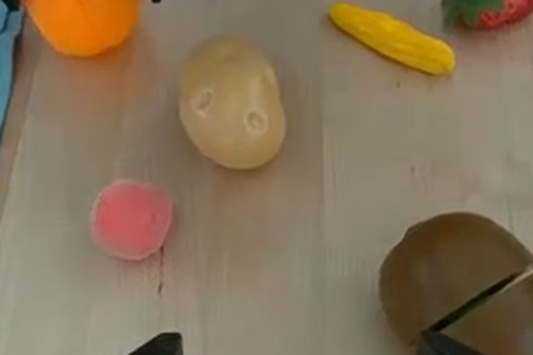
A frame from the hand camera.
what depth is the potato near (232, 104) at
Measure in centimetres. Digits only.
23.3

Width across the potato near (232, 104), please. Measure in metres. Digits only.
0.040

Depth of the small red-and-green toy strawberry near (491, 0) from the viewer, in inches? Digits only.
10.1

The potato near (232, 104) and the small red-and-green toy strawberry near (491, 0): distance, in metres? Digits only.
0.124

